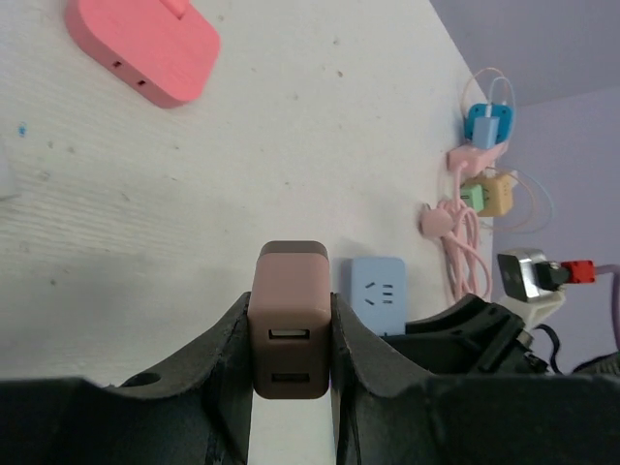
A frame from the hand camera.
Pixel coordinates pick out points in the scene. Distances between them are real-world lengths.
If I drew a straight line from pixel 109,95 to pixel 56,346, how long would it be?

11.7 cm.

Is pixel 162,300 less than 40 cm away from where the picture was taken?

Yes.

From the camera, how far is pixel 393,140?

40.8 cm.

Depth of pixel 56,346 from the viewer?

16.0 cm.

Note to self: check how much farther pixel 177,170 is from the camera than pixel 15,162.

5.7 cm.

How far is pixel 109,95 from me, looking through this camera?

17.9 cm.

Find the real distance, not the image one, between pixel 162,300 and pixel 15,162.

8.9 cm.

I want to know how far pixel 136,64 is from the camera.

17.3 cm.

